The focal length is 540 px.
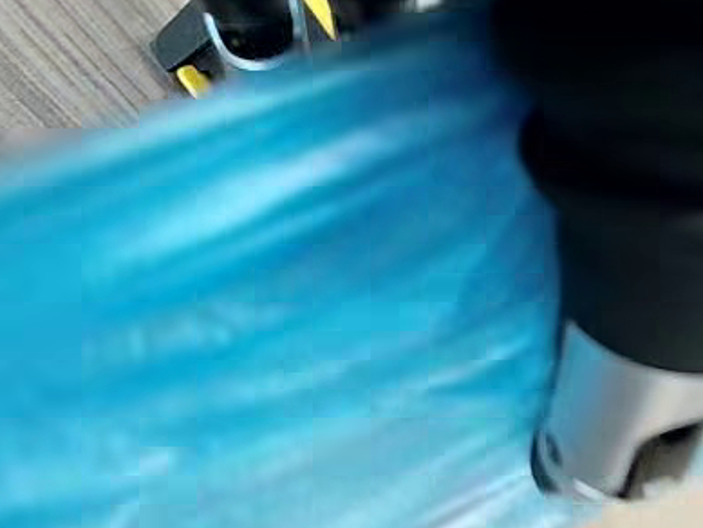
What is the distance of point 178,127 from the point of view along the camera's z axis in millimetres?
73

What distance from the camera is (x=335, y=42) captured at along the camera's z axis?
0.239 ft

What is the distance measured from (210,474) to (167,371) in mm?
20

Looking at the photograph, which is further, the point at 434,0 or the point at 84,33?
the point at 84,33

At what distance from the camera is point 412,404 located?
0.301 ft

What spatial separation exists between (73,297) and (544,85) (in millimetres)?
66

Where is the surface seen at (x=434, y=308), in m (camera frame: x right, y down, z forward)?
(0.013, 0.007, 0.086)

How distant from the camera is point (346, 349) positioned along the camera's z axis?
88 millimetres

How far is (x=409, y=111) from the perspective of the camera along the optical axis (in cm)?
7.6

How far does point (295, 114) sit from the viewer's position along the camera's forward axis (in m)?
0.075

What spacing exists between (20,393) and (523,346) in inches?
2.90

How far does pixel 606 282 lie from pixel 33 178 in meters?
0.072

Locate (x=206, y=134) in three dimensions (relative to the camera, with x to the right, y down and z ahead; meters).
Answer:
(-0.017, -0.016, 0.073)

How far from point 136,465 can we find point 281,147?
0.054m

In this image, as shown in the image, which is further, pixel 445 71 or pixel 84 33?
pixel 84 33

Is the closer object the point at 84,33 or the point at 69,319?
the point at 69,319

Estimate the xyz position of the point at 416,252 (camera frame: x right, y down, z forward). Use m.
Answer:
(0.010, -0.002, 0.083)

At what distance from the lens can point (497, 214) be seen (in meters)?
0.081

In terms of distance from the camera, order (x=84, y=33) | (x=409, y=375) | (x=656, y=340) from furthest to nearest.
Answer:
(x=84, y=33), (x=409, y=375), (x=656, y=340)

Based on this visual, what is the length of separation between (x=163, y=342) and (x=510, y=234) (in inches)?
2.10

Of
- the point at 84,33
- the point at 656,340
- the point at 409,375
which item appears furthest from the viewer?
the point at 84,33

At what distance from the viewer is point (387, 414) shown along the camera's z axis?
92mm

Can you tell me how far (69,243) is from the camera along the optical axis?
3.02 inches
